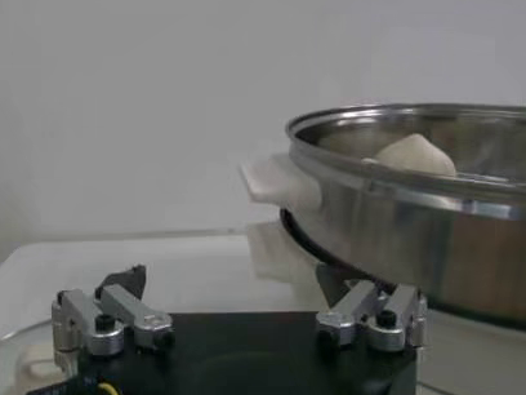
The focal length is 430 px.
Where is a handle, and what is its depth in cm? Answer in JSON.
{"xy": [281, 186], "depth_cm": 28.1}
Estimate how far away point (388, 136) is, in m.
0.427
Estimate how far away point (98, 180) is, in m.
0.642
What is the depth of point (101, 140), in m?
0.625
